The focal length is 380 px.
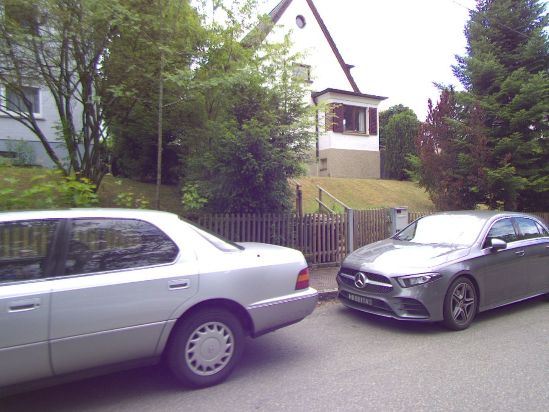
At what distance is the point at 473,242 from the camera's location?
4.93 meters

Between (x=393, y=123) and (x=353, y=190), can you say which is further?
(x=393, y=123)

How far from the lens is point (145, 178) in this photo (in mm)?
13486

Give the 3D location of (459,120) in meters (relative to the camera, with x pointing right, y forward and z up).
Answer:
(6.88, 13.64, 3.06)

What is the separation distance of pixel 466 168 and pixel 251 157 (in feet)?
29.2

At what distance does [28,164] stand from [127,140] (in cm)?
316

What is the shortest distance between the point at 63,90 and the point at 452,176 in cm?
1142

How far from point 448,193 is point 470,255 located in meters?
8.18

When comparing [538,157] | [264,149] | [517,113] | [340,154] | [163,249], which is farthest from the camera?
[340,154]

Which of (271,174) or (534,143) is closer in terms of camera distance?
(271,174)

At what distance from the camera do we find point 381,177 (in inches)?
705

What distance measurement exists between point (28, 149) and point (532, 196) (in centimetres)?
1855

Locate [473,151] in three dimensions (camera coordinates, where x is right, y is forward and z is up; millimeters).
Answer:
(6018, 11113, 1582)

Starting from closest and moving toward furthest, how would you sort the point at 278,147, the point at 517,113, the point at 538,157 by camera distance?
the point at 278,147 < the point at 517,113 < the point at 538,157

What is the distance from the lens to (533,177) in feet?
36.4

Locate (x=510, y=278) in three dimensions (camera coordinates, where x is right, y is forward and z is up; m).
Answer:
(3.34, 5.20, -0.99)

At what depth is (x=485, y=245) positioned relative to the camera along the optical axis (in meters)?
4.97

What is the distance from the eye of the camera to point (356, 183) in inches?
636

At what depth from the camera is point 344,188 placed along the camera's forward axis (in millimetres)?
15356

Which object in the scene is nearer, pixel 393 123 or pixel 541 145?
pixel 541 145

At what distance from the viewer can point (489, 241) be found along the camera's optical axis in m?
4.90

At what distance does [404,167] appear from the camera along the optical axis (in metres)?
18.6

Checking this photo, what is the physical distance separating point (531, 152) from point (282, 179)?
10179mm
